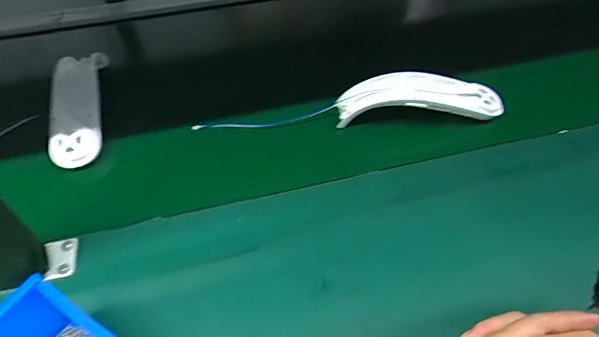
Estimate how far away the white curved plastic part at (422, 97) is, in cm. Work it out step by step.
Edge pixels: (334, 103), (499, 95)
Actual size ≈ 20.3 cm
Size in pixels = sqrt((499 - 334)^2 + (103 - 95)^2) = 165 px
Focal length ≈ 430 px
Depth = focal length * actual size / size in pixels = 430 * 20.3 / 165 = 52.9 cm
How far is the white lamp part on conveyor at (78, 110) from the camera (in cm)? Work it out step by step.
Edge pixels: (81, 58), (72, 169)
Actual size ≈ 13.7 cm
Size in pixels = sqrt((81 - 72)^2 + (169 - 58)^2) = 111 px
Depth = focal length * actual size / size in pixels = 430 * 13.7 / 111 = 53.1 cm
